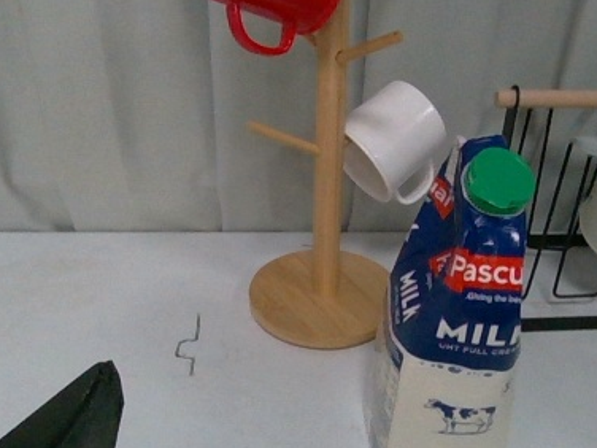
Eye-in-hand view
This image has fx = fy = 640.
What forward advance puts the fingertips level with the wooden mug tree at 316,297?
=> The forward offset of the wooden mug tree at 316,297 from the gripper's fingertips along the approach axis is 34.7 cm.
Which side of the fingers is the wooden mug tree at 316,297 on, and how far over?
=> Seen from the wrist camera, the wooden mug tree at 316,297 is offset from the fingertips by 0.4 cm to the left.
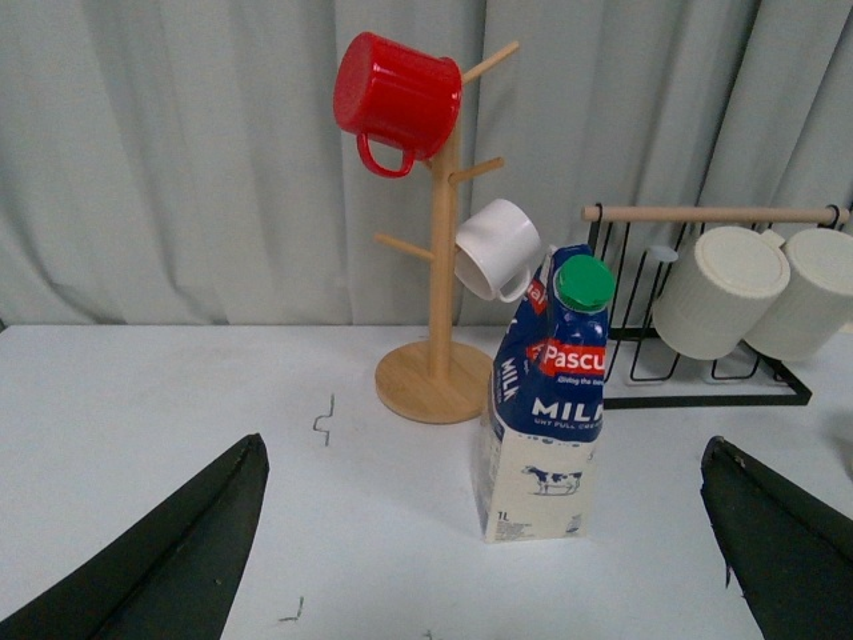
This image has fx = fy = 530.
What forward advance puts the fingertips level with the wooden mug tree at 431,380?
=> The forward offset of the wooden mug tree at 431,380 from the gripper's fingertips along the approach axis is 34.8 cm.
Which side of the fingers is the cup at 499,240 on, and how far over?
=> Seen from the wrist camera, the cup at 499,240 is offset from the fingertips by 5.5 cm to the right.
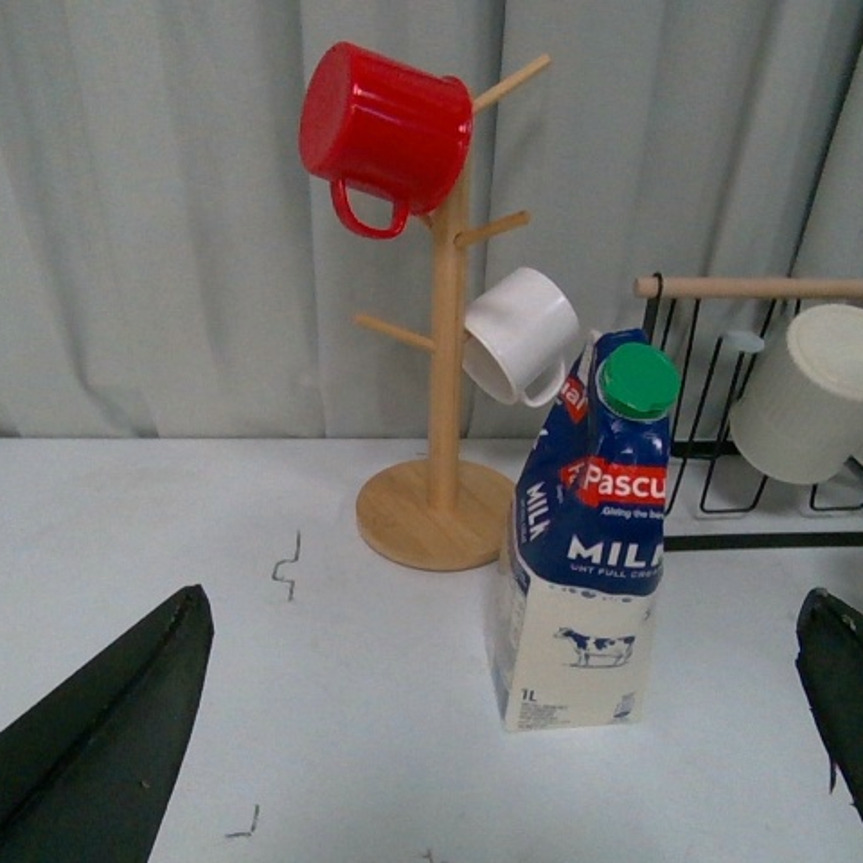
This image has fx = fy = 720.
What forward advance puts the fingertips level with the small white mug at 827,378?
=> The forward offset of the small white mug at 827,378 from the gripper's fingertips along the approach axis is 30.0 cm.
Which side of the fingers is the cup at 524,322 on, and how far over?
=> Seen from the wrist camera, the cup at 524,322 is offset from the fingertips by 5.5 cm to the right.
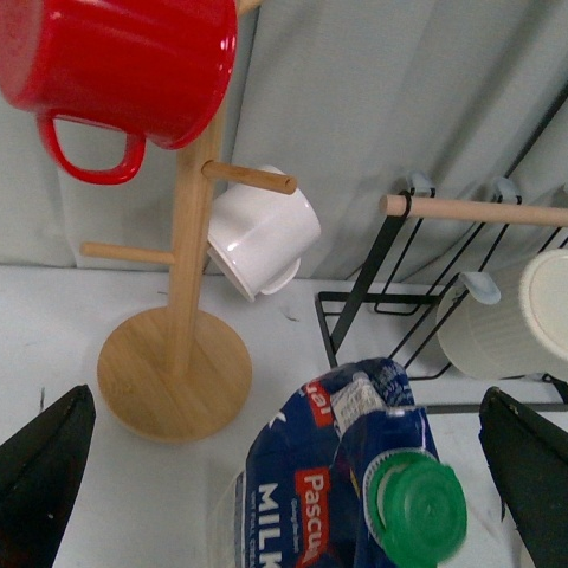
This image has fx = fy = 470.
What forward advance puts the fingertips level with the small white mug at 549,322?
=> The forward offset of the small white mug at 549,322 from the gripper's fingertips along the approach axis is 16.0 cm.
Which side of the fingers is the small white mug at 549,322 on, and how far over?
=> Seen from the wrist camera, the small white mug at 549,322 is offset from the fingertips by 18.3 cm to the right.
